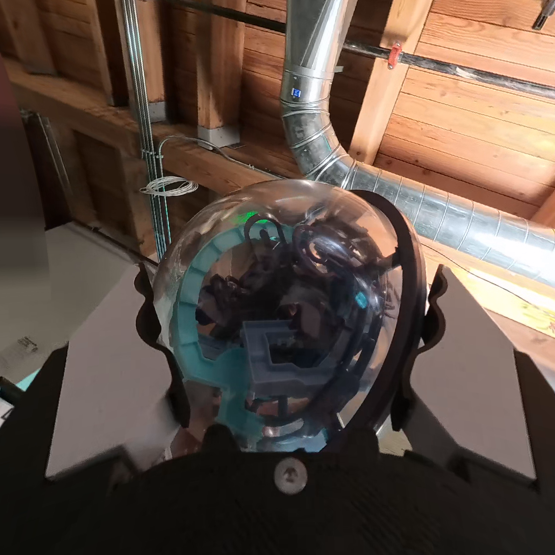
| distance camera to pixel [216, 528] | 4 centimetres. |
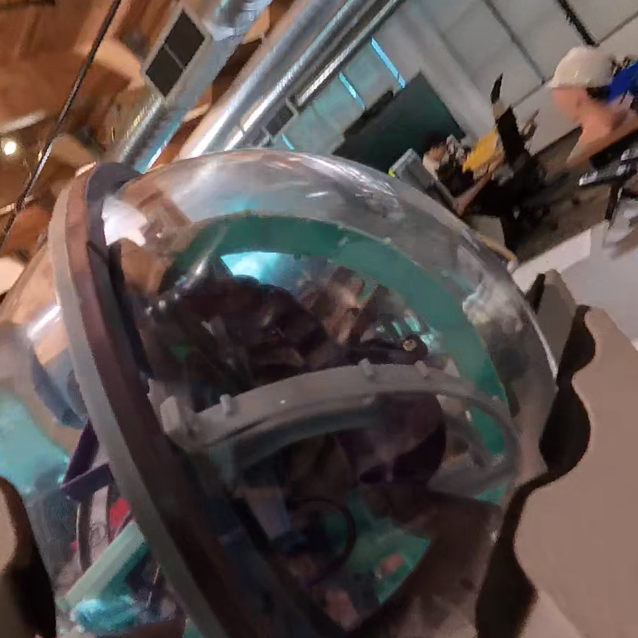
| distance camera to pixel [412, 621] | 11 centimetres. |
